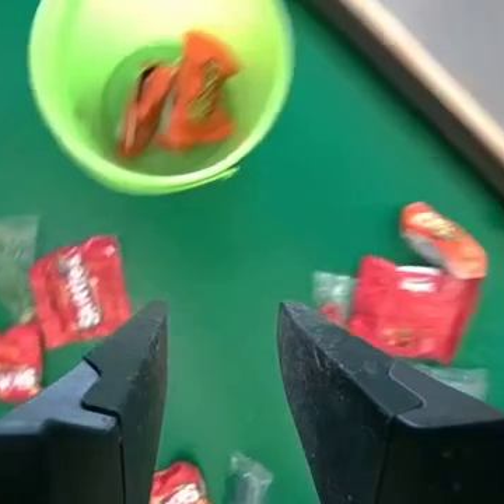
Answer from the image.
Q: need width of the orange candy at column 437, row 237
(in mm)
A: About 34 mm
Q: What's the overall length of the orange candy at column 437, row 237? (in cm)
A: About 8.1 cm
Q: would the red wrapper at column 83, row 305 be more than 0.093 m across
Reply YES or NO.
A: NO
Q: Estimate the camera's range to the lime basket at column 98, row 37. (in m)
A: About 0.318 m
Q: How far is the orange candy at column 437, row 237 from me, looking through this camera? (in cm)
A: About 36.1 cm
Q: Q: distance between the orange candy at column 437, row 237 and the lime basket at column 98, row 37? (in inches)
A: About 11.7 in
